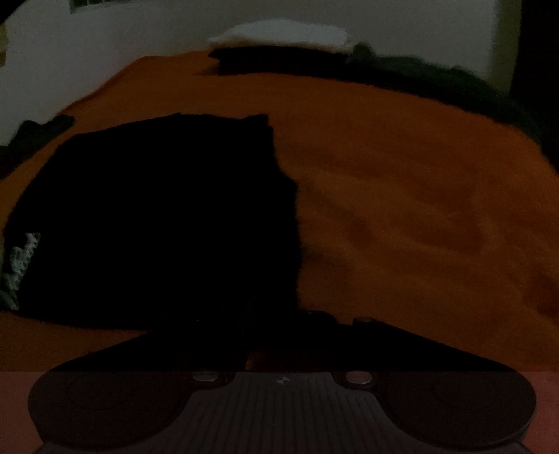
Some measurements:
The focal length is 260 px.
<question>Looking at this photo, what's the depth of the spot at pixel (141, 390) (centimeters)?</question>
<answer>5 cm</answer>
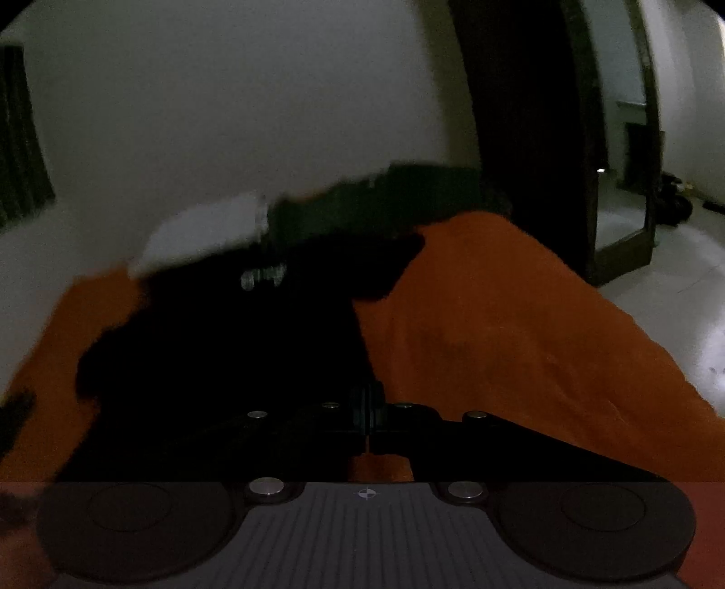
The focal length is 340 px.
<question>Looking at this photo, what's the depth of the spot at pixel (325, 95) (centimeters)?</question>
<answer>91 cm</answer>
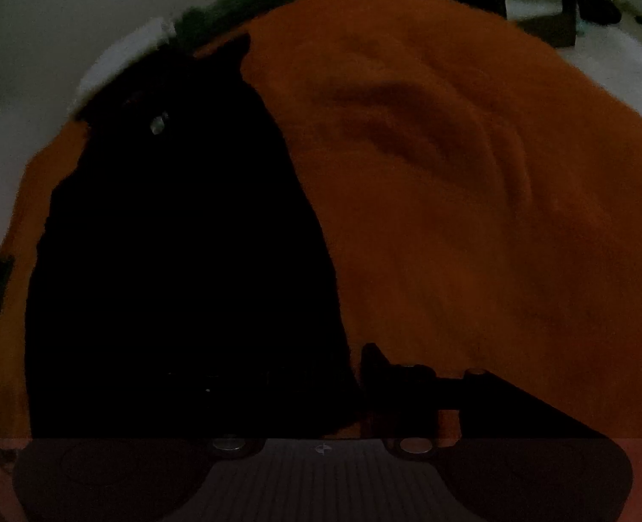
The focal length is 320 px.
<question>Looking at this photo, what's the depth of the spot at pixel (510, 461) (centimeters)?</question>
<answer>5 cm</answer>
